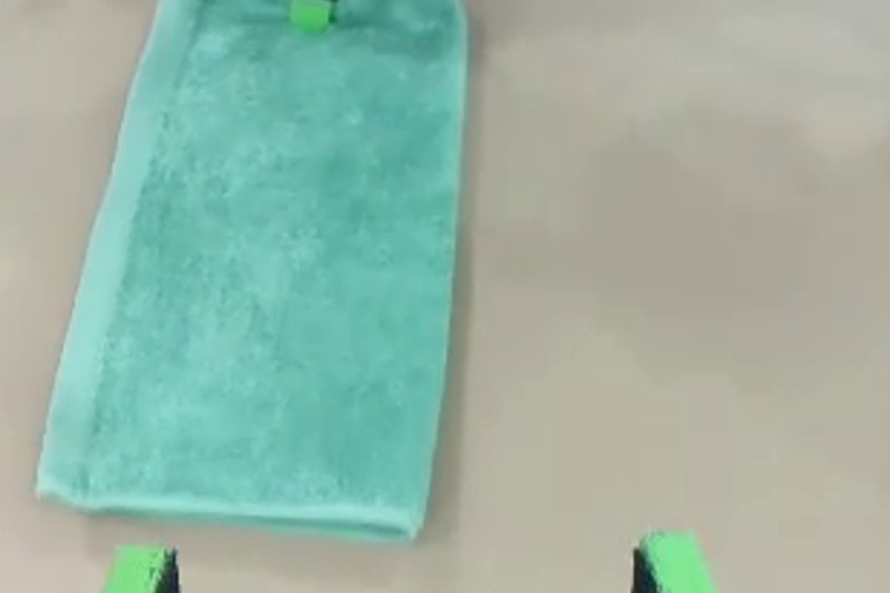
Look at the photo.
> At what distance from the camera does the green towel appear?
18.4 inches.
> how wide the green towel is?
7.0 inches.
